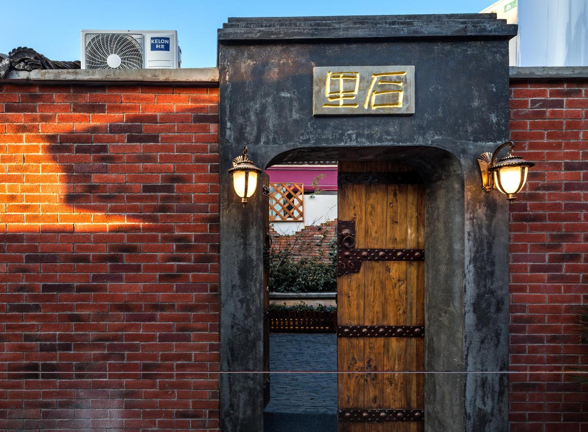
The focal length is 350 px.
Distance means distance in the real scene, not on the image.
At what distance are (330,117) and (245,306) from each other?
5.60 feet

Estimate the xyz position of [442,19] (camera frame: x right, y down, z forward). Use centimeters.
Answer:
(125, -165, 298)

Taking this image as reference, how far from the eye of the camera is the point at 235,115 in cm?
291

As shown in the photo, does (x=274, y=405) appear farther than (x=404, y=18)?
Yes

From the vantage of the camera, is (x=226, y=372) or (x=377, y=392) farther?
(x=377, y=392)

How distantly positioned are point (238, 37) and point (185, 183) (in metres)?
1.27

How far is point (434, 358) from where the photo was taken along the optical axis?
10.5 feet

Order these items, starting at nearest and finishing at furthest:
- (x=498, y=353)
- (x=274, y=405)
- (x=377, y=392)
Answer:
(x=498, y=353) < (x=377, y=392) < (x=274, y=405)

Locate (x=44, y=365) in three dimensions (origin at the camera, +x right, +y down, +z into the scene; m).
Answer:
(-2.13, 1.27, 3.02)

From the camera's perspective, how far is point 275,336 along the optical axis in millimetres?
7871

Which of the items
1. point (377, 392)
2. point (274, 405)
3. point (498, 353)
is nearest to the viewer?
point (498, 353)

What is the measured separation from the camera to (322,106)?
9.52 feet

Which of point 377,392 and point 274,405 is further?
point 274,405

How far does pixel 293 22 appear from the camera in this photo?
3.03 m

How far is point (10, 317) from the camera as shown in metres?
3.02

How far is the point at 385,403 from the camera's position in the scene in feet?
11.3

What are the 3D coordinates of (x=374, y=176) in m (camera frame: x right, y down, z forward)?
(0.80, -0.39, 3.53)

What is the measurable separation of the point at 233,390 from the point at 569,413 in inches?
112

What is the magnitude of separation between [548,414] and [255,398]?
248 centimetres

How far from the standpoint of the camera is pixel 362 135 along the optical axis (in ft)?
9.58

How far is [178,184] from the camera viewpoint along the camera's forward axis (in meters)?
3.04

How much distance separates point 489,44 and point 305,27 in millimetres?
1522

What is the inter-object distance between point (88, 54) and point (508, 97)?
3814mm
